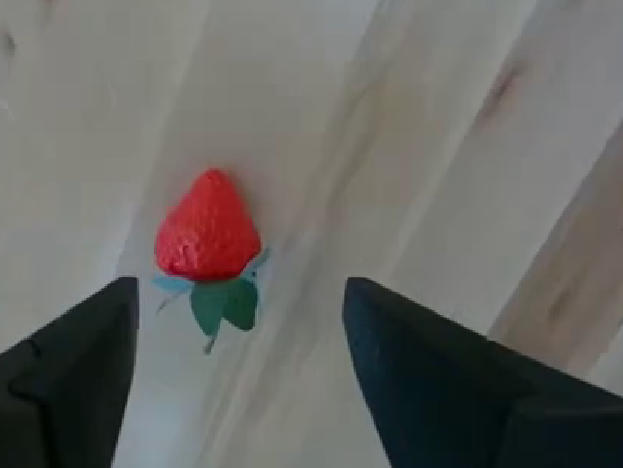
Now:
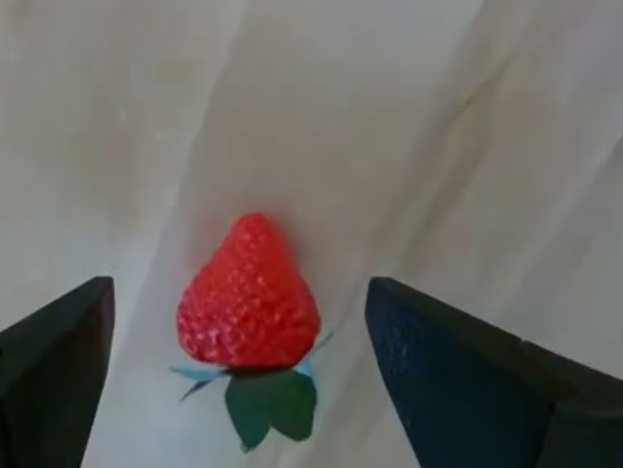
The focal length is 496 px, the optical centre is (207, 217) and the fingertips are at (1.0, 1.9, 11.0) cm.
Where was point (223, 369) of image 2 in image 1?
[189, 278]
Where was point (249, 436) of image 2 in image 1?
[207, 326]
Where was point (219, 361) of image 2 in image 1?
[186, 273]
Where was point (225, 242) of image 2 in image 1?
[192, 190]
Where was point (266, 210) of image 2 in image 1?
[221, 166]
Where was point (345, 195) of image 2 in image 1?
[280, 156]
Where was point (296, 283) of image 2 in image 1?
[243, 217]
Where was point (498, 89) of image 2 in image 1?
[385, 81]
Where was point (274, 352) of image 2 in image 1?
[225, 263]
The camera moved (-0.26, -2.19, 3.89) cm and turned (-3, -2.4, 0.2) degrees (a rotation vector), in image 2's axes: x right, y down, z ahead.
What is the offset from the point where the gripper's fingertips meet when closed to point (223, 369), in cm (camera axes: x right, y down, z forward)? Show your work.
Same point in image 1: (189, 278)
Lens distortion: small
With the camera's turn undone = (189, 278) rotated by (3, 2.4, -0.2) degrees = (210, 252)
Parallax in y = 252 − 369 = -117 px
Pixels from centre = 252 − 217 = 35 px
Depth = (focal length × move down − pixels from centre × move ahead) ÷ parallax = (496 × (-2.19) − 35 × 3.89) ÷ (-117) = (-1086.24 − 136.15) ÷ (-117) = -1222.39 ÷ (-117) = 10.4 cm
Right of the camera = (x − centre x) × depth ÷ focal length = (223 − 207) × 10.4 ÷ 496 = 0.3 cm
Down from the camera = (y − centre y) × depth ÷ focal length = (369 − 217) × 10.4 ÷ 496 = 3.2 cm
Offset = (right, down, depth) − fingertips = (0.3, 3.2, 10.4) − (1.0, 1.9, 11.0) = (-0.7, 1.3, -0.6) cm
Between the fingers? maybe
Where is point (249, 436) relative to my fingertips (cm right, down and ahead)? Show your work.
Same point in image 1: (207, 326)
Lens distortion: small
With the camera's turn undone = (207, 326) rotated by (3, 2.4, -0.2) degrees = (228, 299)
Parallax in y = 299 − 436 = -137 px
Pixels from centre = 299 − 217 = 82 px
Depth = (focal length × move down − pixels from centre × move ahead) ÷ parallax = (496 × (-2.19) − 82 × 3.89) ÷ (-137) = (-1086.24 − 318.98) ÷ (-137) = -1405.22 ÷ (-137) = 10.3 cm
Right of the camera = (x − centre x) × depth ÷ focal length = (249 − 207) × 10.3 ÷ 496 = 0.9 cm
Down from the camera = (y − centre y) × depth ÷ focal length = (436 − 217) × 10.3 ÷ 496 = 4.5 cm
Offset = (right, down, depth) − fingertips = (0.9, 4.5, 10.3) − (1.0, 1.9, 11.0) = (-0.1, 2.6, -0.7) cm
Between the fingers? no
